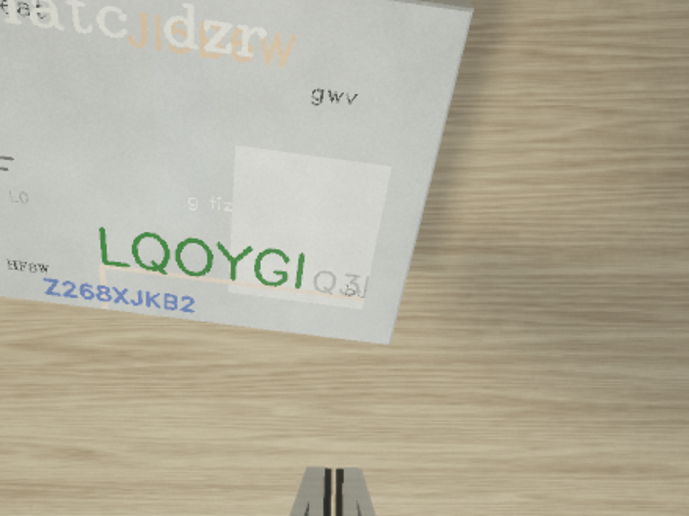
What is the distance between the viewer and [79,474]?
1.325ft

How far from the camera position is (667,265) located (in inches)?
11.71

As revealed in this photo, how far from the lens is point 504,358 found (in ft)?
1.098

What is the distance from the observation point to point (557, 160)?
267 mm

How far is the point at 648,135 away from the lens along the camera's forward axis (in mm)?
260

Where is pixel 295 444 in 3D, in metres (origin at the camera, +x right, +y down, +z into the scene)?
(-0.028, 0.108, 0.381)

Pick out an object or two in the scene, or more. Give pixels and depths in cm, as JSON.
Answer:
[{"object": "box", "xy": [131, 104], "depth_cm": 17.9}]

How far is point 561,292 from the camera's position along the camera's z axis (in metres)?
0.308

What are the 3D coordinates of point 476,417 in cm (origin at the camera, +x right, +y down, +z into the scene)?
(7.3, 8.8, 36.2)

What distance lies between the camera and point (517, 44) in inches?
9.41

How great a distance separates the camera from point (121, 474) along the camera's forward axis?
15.85 inches

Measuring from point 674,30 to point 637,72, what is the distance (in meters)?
0.018
